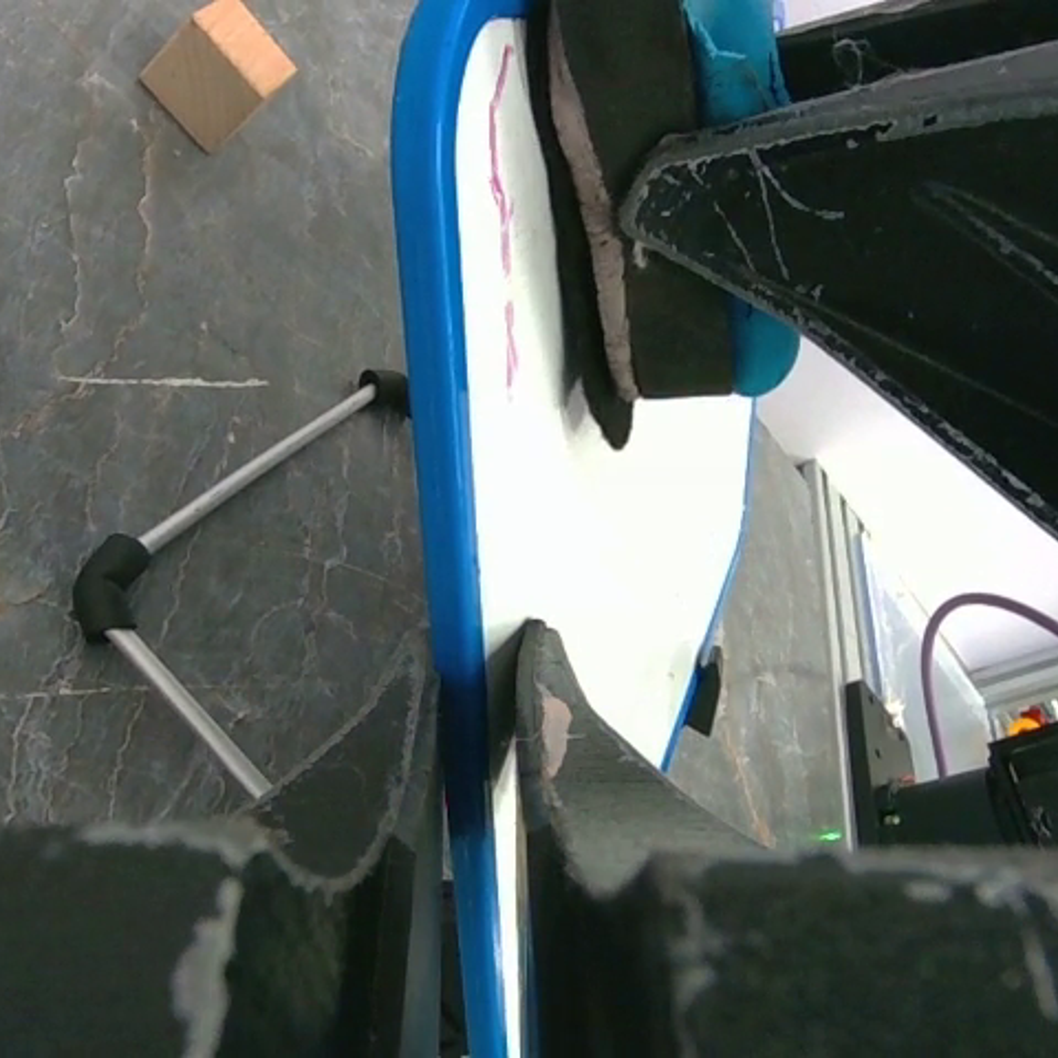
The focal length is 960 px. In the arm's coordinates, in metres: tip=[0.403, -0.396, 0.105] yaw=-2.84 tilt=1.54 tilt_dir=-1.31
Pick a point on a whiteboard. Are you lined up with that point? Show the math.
Whiteboard: pixel (602, 552)
Going straight down, the gripper lands at: (478, 650)
Error right in the picture ≈ 0.017 m
Error up in the picture ≈ 0.021 m
Picture right, in the arm's axes = (cos(yaw), sin(yaw)) = (cos(-2.84), sin(-2.84)) = (-0.955, -0.297)
Picture up, in the arm's axes = (-sin(yaw), cos(yaw)) = (0.297, -0.955)
Move = error right × picture right + error up × picture up = 0.017 × (-0.955, -0.297) + 0.021 × (0.297, -0.955) = (-0.010, -0.025) m
New position = tip + move = (0.403, -0.396) + (-0.010, -0.025) = (0.393, -0.421) m
Distance to move = √((-0.010)² + (-0.025)²) = 0.027 m
Lined up (within 0.02 m)? 0.027 ≥ 0.02, so no
